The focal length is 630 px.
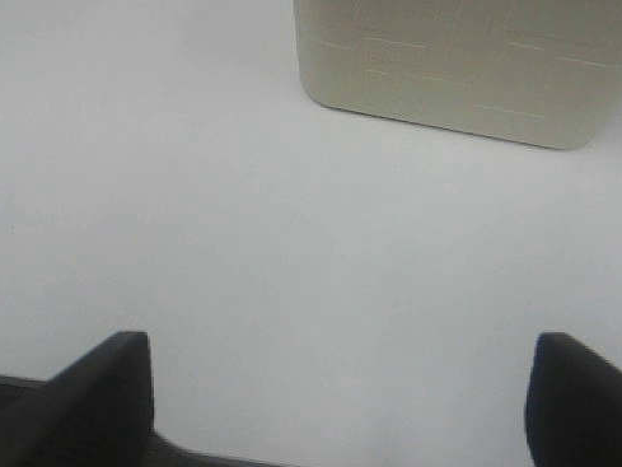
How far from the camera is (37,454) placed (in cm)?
7.9

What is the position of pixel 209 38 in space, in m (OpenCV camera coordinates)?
(-0.084, -0.161, 0.526)

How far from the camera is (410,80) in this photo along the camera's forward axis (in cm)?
43.0

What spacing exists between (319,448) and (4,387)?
176 mm

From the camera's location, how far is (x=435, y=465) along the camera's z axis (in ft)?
1.121

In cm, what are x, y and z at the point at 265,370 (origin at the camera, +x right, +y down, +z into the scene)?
(-2.6, 7.8, 36.8)

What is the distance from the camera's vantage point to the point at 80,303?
1.276 feet

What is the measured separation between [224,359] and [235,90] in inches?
8.68

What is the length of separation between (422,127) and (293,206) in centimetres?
12.3

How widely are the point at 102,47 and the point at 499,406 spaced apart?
39.7 centimetres

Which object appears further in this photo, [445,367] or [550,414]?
[445,367]

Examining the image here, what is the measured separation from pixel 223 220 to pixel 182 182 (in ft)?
0.144

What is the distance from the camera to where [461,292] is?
40.2cm

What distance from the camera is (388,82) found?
0.436m

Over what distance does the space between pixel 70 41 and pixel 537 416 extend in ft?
1.643

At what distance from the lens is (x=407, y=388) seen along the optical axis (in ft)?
1.197

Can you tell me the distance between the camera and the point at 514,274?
16.17 inches

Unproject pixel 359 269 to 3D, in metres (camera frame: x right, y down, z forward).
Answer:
(0.031, 0.023, 0.409)

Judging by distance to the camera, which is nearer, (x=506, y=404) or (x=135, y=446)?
(x=135, y=446)

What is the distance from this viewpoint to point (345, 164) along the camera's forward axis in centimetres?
45.8
